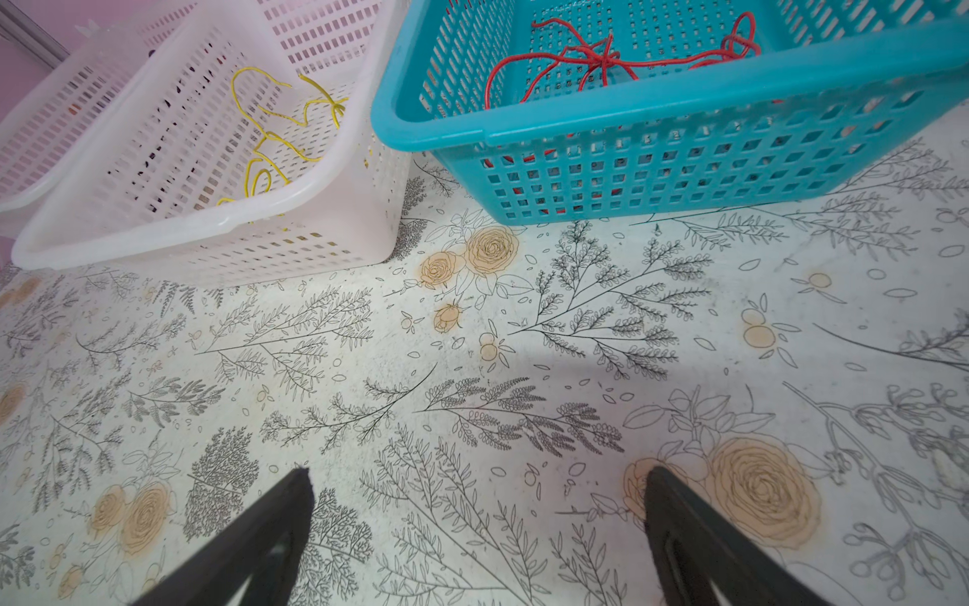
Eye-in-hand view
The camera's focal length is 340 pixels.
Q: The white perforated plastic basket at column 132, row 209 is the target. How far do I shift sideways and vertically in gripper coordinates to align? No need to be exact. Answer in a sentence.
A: In the tool frame, pointing the fingers straight at the white perforated plastic basket at column 132, row 209 calls for a shift of 0.28 metres left and 0.02 metres up.
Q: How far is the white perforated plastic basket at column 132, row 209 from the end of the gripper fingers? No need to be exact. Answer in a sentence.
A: The white perforated plastic basket at column 132, row 209 is located 0.36 metres from the end effector's fingertips.
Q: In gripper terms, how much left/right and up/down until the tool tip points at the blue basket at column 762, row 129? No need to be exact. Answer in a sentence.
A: In the wrist camera view, aligning the jaws with the blue basket at column 762, row 129 takes a move of 0.12 metres right and 0.08 metres up.
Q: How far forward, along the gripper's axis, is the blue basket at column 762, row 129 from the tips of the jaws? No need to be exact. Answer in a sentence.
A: To be level with the blue basket at column 762, row 129, the gripper must still advance 0.09 metres.
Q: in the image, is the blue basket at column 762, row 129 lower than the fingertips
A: No.
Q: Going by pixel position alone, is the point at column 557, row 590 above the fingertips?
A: No.
